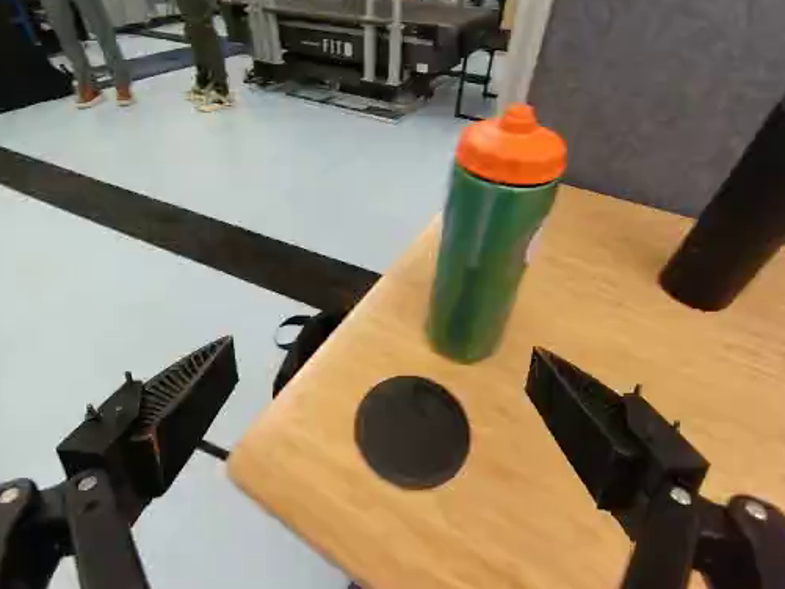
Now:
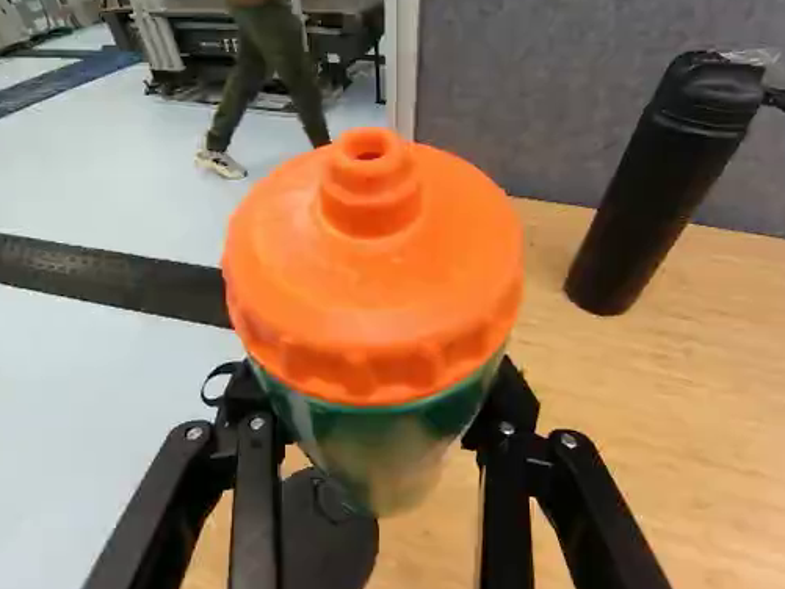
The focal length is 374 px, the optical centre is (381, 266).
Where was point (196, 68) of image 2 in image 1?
[293, 63]
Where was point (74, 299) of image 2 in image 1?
[156, 247]
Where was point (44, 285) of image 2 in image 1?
[135, 232]
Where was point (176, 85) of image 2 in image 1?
[271, 77]
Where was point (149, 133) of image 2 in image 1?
[241, 116]
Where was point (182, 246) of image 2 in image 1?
[258, 218]
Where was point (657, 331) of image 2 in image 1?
[752, 332]
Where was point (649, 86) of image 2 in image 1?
[771, 101]
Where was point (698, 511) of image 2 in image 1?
[783, 486]
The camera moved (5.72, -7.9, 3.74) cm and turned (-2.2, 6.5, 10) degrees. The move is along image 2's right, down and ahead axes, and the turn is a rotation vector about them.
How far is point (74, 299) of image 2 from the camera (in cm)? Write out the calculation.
In image 1: (156, 247)
Lens distortion: small
With the camera's turn undone = (156, 247) rotated by (2.2, -6.5, -10) degrees = (93, 277)
Parallax in y = 277 - 299 = -22 px
Pixels from centre = 277 - 266 = 11 px
Depth = (focal length × move down - pixels from centre × move ahead) / parallax = (374 × (-7.9) - 11 × 3.74) / (-22) = (-2954.6 - 41.14) / (-22) = -2995.74 / (-22) = 136.2 cm
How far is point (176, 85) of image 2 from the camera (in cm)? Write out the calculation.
In image 1: (271, 77)
Lens distortion: small
With the camera's turn undone = (271, 77) rotated by (2.2, -6.5, -10) degrees = (185, 77)
Parallax in x = 185 - 176 = 9 px, too small to triangulate
Depth ≈ 288.0 cm
